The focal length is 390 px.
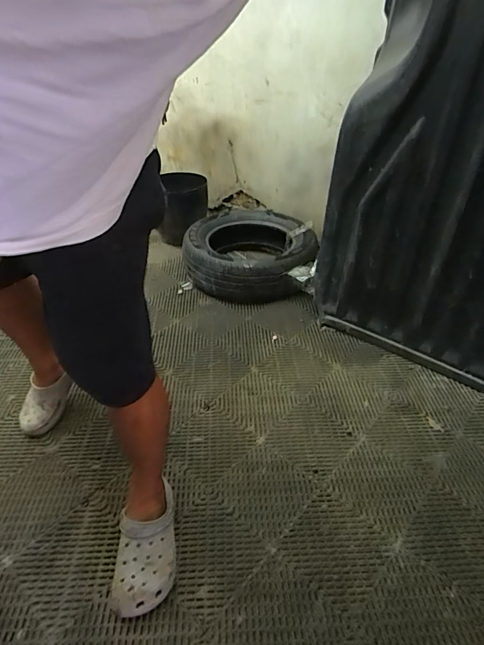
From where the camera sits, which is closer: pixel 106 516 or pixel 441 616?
pixel 441 616

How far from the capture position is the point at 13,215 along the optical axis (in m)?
0.21

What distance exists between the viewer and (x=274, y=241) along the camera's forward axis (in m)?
1.76

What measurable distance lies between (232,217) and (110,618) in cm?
155.8

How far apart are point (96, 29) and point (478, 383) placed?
1338 mm

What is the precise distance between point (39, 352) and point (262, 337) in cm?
74.0

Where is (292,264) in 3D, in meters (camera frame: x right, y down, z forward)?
(0.202, -0.228, 1.537)

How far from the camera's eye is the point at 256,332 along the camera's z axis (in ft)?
4.78

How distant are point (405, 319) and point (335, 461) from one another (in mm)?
535

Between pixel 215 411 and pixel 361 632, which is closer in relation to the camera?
pixel 361 632

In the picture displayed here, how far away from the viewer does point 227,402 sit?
1.19 meters

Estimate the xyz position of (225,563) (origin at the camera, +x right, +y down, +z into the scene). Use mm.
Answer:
(-35, 513, 824)

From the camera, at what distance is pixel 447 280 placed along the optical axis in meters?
1.13

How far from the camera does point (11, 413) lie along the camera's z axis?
1.16 metres

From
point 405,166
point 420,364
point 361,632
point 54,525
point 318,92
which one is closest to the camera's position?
point 361,632

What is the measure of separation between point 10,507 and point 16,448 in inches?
6.94

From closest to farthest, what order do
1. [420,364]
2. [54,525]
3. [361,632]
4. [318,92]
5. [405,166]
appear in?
[361,632]
[54,525]
[405,166]
[420,364]
[318,92]

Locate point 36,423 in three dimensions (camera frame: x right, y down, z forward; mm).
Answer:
(-570, 279, 1073)

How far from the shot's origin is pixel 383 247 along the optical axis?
1195mm

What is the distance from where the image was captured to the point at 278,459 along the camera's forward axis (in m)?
1.03

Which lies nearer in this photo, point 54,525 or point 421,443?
point 54,525

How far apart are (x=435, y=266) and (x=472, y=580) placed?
761mm

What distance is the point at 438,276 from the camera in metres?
1.13
